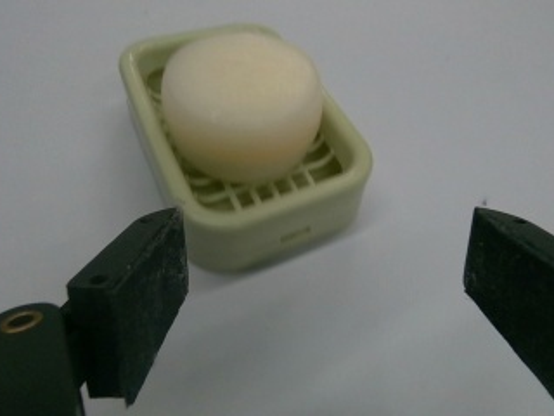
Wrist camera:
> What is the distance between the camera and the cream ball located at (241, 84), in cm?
Roughly 15 centimeters from the viewpoint.
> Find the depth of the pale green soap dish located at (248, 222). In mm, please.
About 134 millimeters from the camera.
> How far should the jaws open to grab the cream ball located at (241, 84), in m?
Around 0.06 meters across.
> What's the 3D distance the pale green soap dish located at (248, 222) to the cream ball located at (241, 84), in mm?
That's roughly 55 millimeters.
